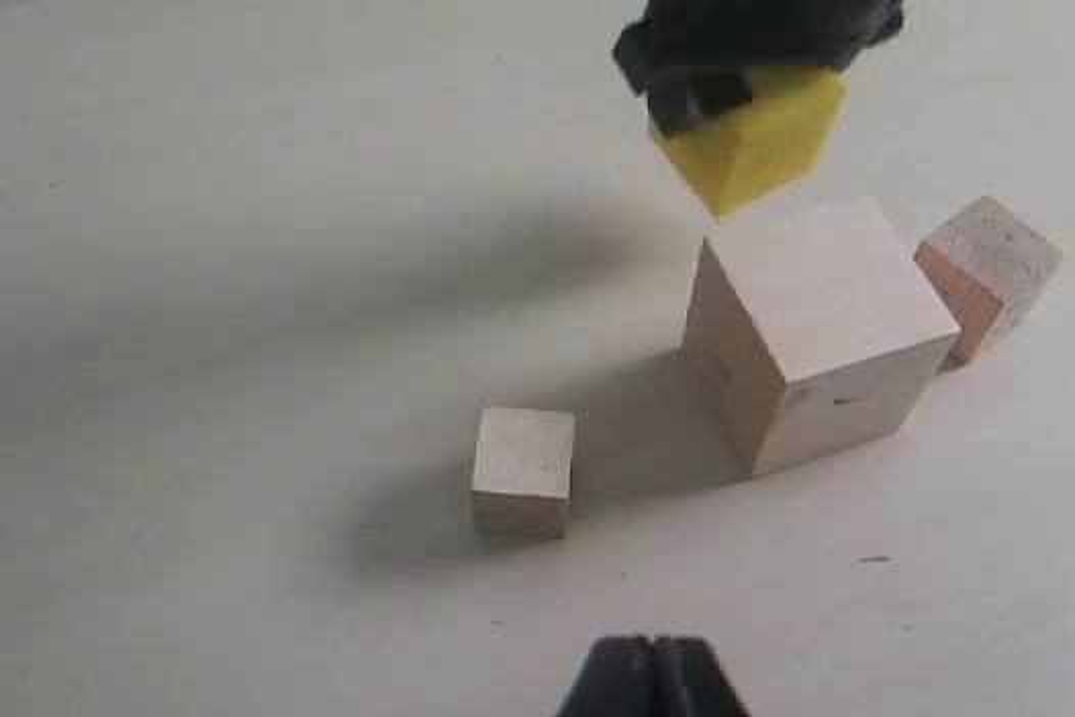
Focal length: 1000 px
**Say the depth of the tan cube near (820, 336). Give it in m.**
Maybe 0.395 m.

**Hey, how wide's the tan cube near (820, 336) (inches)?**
Close to 4.0 in.

